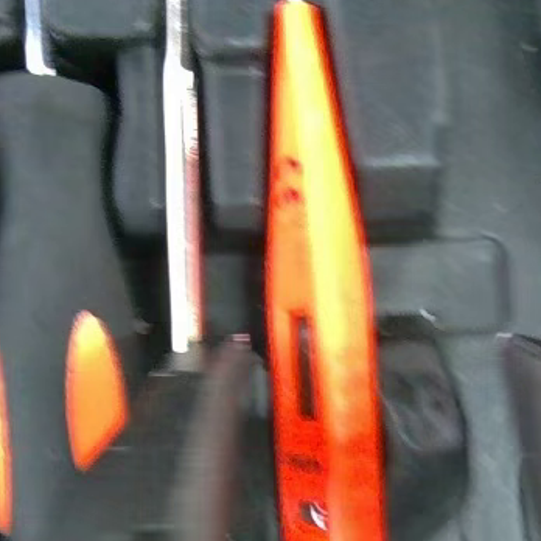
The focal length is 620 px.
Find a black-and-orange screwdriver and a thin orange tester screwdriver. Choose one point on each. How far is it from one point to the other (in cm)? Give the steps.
Black-and-orange screwdriver: pixel (53, 338), depth ≈ 9.2 cm
Thin orange tester screwdriver: pixel (311, 338), depth ≈ 9.9 cm
Gap in the image plane ≈ 3.9 cm
Depth gap = 9.9 − 9.2 = 0.7 cm
Straight-line distance = √(gap in the image plane² + depth gap²) = √(3.9² + 0.7²) = 4.0 cm
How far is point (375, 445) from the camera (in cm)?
9.8
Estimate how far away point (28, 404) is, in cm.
9.1
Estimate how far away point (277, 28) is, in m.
0.105
